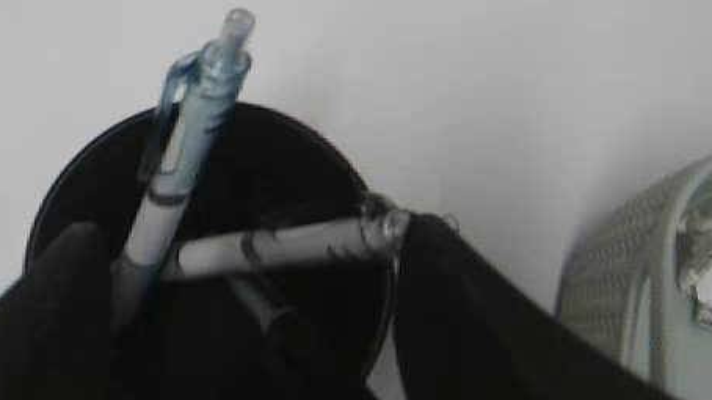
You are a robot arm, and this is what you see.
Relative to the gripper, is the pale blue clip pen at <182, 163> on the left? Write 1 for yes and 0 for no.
1

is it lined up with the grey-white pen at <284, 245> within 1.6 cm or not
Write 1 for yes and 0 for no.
0

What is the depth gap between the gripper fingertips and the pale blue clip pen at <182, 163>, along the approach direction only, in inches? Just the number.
2.2

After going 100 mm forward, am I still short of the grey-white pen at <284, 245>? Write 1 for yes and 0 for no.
0

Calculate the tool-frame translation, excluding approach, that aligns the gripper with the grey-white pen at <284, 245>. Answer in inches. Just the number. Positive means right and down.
(0.3, 1.1)

